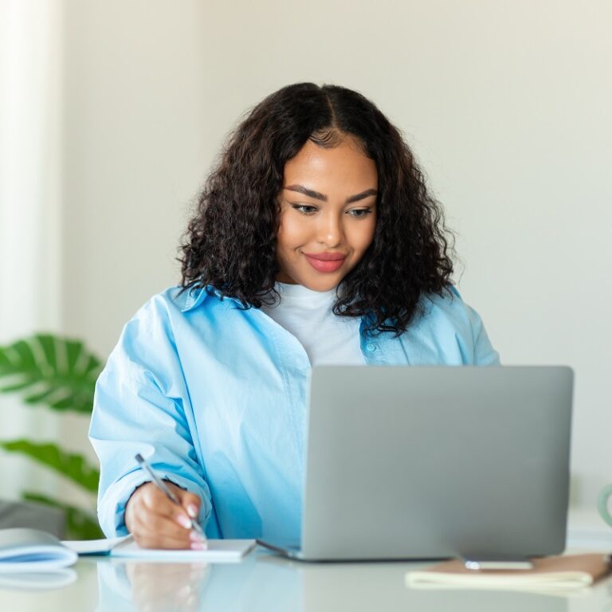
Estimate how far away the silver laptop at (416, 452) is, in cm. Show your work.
Opposite edges: (259, 540), (566, 542)
Real span ~ 26.8 cm
Span in the image = sqrt((566 - 259)**2 + (542 - 540)**2) = 307 px
Focal length ~ 1550 px
Distance from the camera = focal length * real span / span in the image = 1550 * 26.8 / 307 = 135.3 cm
